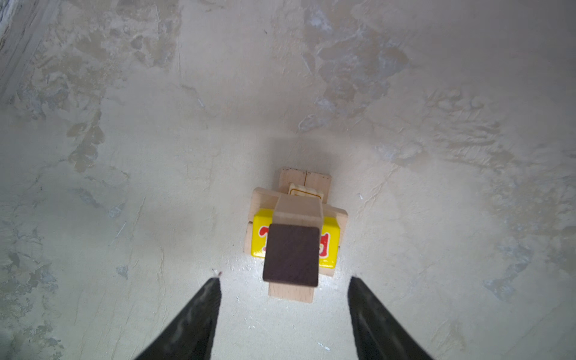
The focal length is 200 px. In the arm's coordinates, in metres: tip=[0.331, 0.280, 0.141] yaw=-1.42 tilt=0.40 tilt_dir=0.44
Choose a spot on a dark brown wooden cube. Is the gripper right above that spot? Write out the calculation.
Dark brown wooden cube: pixel (291, 255)
Spot straight below the gripper: (285, 279)
Gap right in the image: about 0.002 m
Gap up in the image: about 0.010 m
Image right, in the arm's axes = (cos(yaw), sin(yaw)) = (cos(-1.42), sin(-1.42)) = (0.150, -0.989)
Image up, in the arm's axes = (-sin(yaw), cos(yaw)) = (0.989, 0.150)
Move = gap right * image right + gap up * image up = 0.002 * (0.150, -0.989) + 0.010 * (0.989, 0.150) = (0.010, 0.000) m
Target = tip + move = (0.331, 0.280) + (0.010, 0.000) = (0.341, 0.280) m
Length of the move = sqrt(0.010^2 + 0.000^2) = 0.010 m
Lined up (within 0.02 m)? 0.010 < 0.02, so yes
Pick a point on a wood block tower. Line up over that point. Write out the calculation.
Wood block tower: pixel (298, 208)
Spot straight below the gripper: (285, 279)
Gap right in the image: about 0.005 m
Gap up in the image: about 0.030 m
Image right, in the arm's axes = (cos(yaw), sin(yaw)) = (cos(-1.42), sin(-1.42)) = (0.150, -0.989)
Image up, in the arm's axes = (-sin(yaw), cos(yaw)) = (0.989, 0.150)
Move = gap right * image right + gap up * image up = 0.005 * (0.150, -0.989) + 0.030 * (0.989, 0.150) = (0.030, 0.000) m
Target = tip + move = (0.331, 0.280) + (0.030, 0.000) = (0.361, 0.280) m
Length of the move = sqrt(0.030^2 + 0.000^2) = 0.030 m
Lined up before the move (within 0.02 m)? 0.030 >= 0.02, so no
